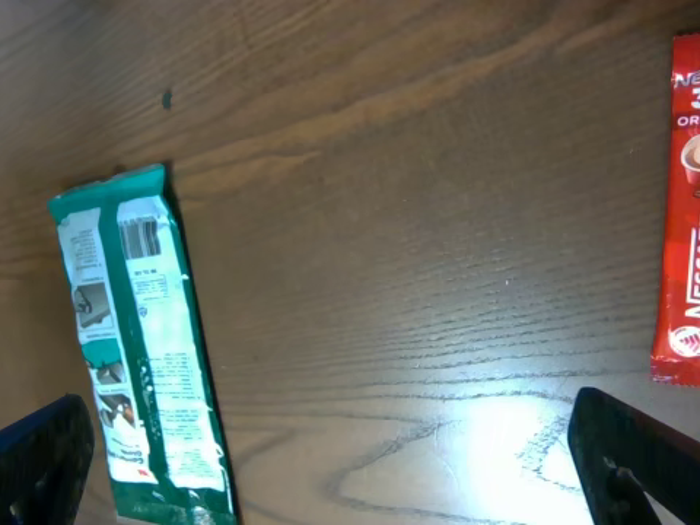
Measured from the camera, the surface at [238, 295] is 34.5 cm away.
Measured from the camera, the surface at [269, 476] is 35.8 cm away.
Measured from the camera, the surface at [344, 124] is 28.9 cm away.
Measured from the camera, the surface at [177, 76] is 34.0 cm away.
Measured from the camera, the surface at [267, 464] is 35.7 cm away.
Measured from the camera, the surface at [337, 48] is 28.4 cm away.
